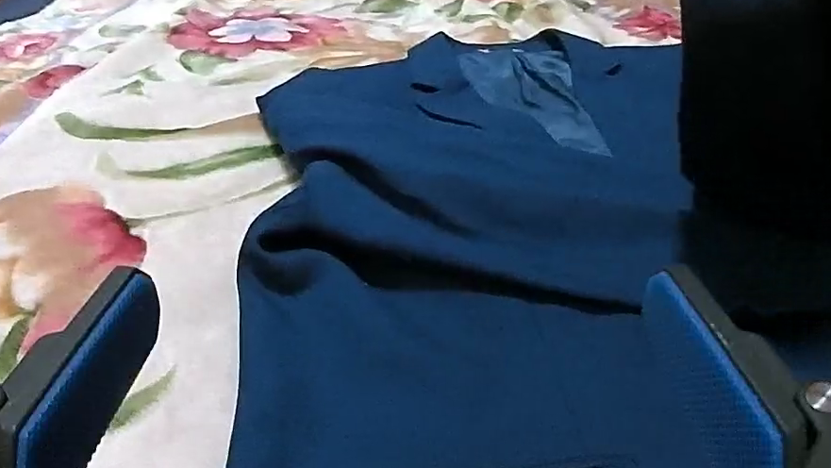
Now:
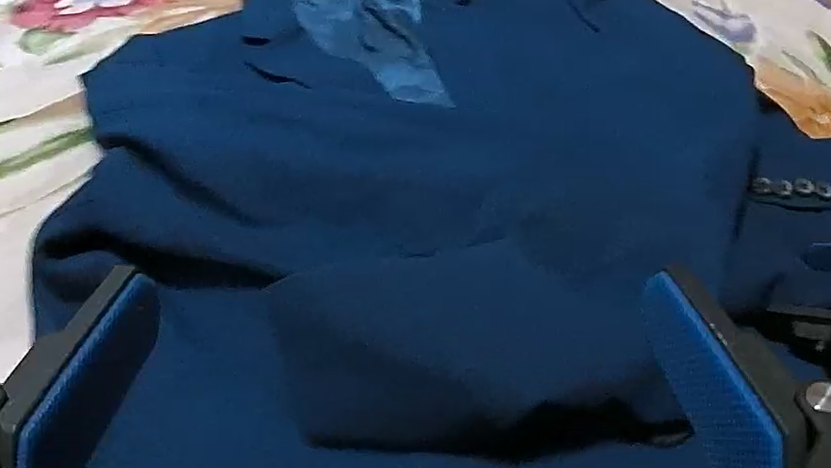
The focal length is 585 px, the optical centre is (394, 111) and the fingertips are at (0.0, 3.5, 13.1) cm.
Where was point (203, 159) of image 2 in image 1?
[410, 177]
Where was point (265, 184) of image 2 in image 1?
[470, 202]
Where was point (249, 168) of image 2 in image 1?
[453, 187]
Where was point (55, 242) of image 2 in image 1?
[270, 236]
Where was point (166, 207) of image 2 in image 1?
[381, 213]
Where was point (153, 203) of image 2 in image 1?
[367, 209]
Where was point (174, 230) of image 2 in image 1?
[392, 233]
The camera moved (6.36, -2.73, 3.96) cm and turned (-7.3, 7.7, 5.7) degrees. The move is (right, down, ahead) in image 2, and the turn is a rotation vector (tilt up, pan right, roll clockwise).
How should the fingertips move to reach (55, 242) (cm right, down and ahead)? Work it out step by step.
In image 1: (270, 236)
Lens distortion: too large to triangulate
Estimated depth ≈ 23.4 cm
Right of the camera ≈ -15.8 cm
Down from the camera ≈ 6.0 cm
From the fingertips = (right, down, depth) - fingertips = (-15.8, 6.0, 23.4) - (0.0, 3.5, 13.1) = (-15.8, 2.5, 10.3) cm
Would the fingertips close on that exact spot? no
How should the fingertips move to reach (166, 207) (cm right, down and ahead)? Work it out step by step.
In image 1: (381, 213)
Lens distortion: too large to triangulate
Estimated depth ≈ 25.4 cm
Right of the camera ≈ -10.6 cm
Down from the camera ≈ 4.4 cm
From the fingertips = (right, down, depth) - fingertips = (-10.6, 4.4, 25.4) - (0.0, 3.5, 13.1) = (-10.6, 0.9, 12.3) cm
Would the fingertips close on that exact spot? no
